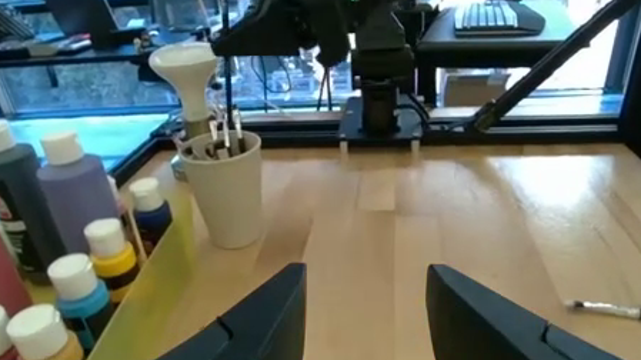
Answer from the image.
Query: What's the z-distance of the point at (310, 285) from the camera?
1: 259.3 cm 2: 78.6 cm 3: 43.3 cm 4: 142.8 cm
Result: 3
Query: The point at (159, 29) from the point at (508, 243), distance?
1: 366.6 cm 2: 213.6 cm 3: 124.5 cm
Result: 2
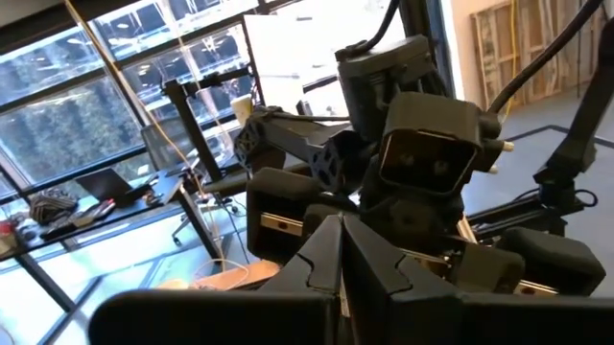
Query: What's the z-distance of the point at (92, 70) from the camera?
1: 1119.7 cm 2: 726.5 cm 3: 305.9 cm 4: 471.4 cm
Result: 3
Query: The point at (92, 70) from the point at (24, 275), distance?
1: 507.0 cm 2: 244.3 cm
Result: 2
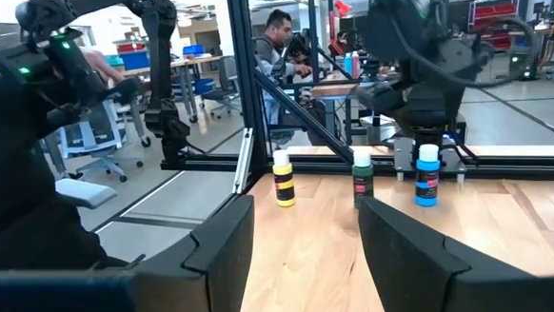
Query: What's the z-distance of the point at (371, 65) from the camera?
1: 363.5 cm 2: 196.6 cm
Result: 2
Query: The point at (380, 282) from the point at (235, 53), distance?
1: 110.1 cm 2: 197.0 cm 3: 61.5 cm
Result: 3
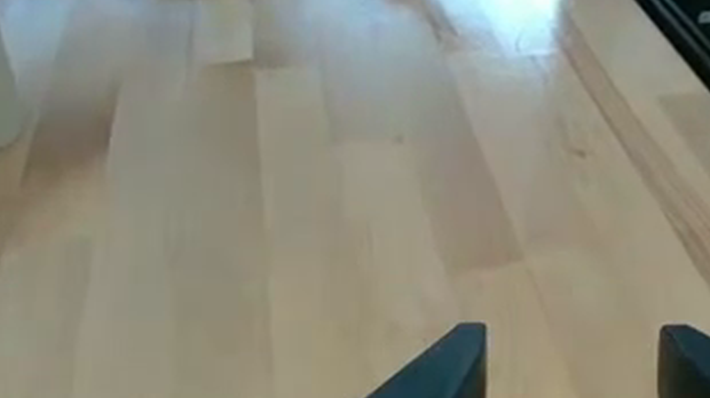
Query: What's the z-distance of the point at (239, 275) from the camera?
1: 74.5 cm 2: 42.2 cm
Result: 2
Query: The point at (514, 298) from the point at (239, 275), distance?
1: 21.7 cm 2: 31.4 cm 3: 10.4 cm 4: 15.0 cm
Result: 4
